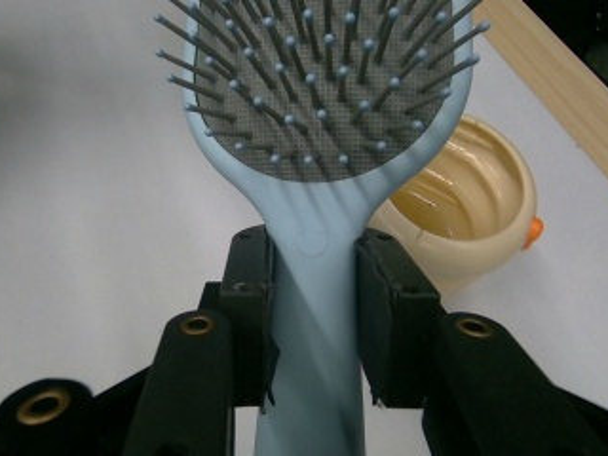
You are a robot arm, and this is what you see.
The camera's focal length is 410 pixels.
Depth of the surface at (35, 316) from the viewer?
26.8 centimetres
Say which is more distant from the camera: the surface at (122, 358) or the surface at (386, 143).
the surface at (122, 358)
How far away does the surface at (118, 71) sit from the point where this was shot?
36.0 centimetres
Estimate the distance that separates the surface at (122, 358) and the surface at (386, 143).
24.7 centimetres
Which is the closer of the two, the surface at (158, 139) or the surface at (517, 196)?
the surface at (517, 196)
